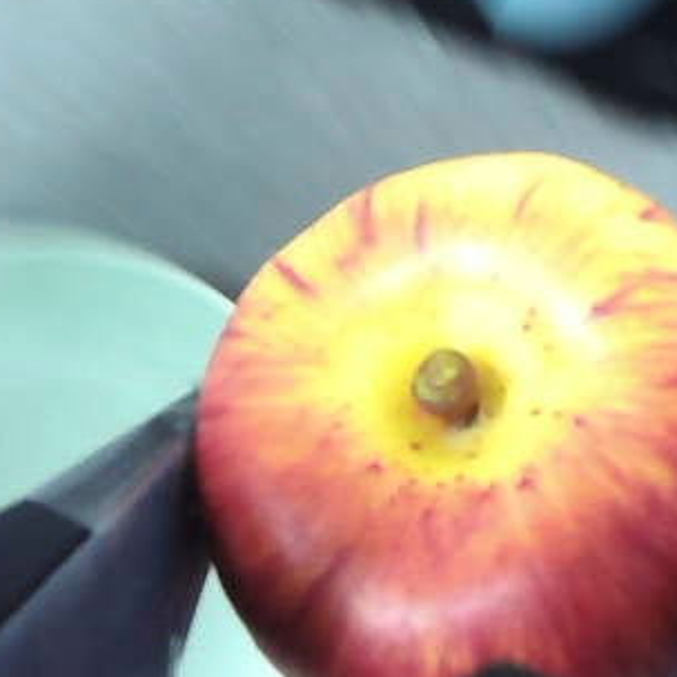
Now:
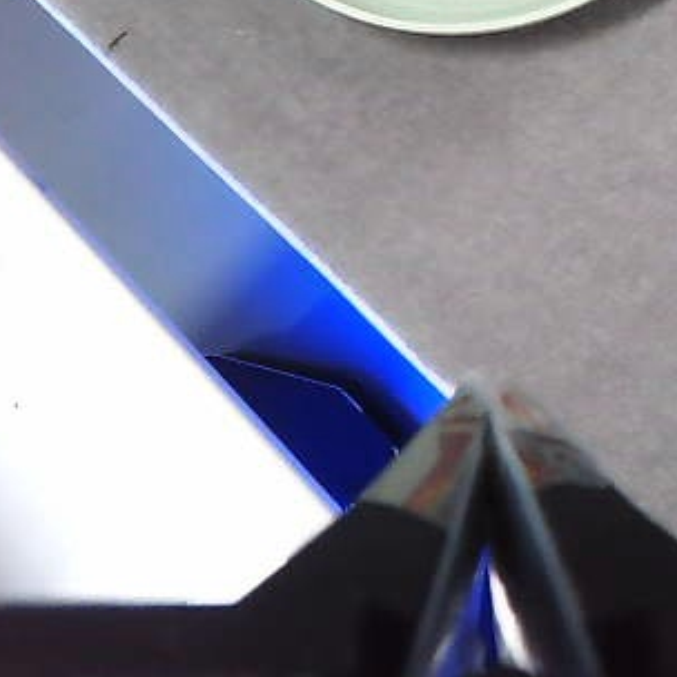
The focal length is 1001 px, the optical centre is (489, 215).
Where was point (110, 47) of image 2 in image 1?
out of view
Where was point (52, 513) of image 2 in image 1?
out of view
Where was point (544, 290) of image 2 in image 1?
out of view
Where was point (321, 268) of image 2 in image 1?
out of view
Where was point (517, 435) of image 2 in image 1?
on the gripper
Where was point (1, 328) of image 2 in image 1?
out of view
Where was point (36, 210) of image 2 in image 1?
out of view
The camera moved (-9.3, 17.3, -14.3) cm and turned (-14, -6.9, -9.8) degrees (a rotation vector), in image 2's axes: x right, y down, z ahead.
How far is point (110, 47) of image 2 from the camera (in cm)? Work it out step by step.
Match in image 1: out of view, so can't triangulate
Estimated depth: about 38.7 cm
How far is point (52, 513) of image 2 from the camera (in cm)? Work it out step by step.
Match in image 1: out of view, so can't triangulate
Estimated depth: about 34.0 cm
